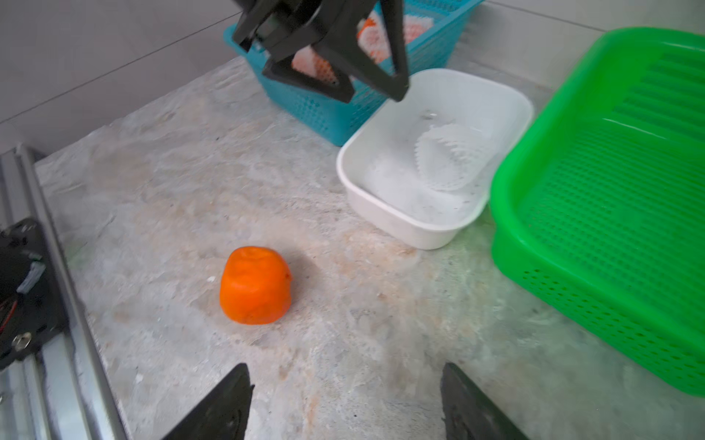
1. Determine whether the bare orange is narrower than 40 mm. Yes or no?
no
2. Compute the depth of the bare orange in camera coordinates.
About 222 mm from the camera.
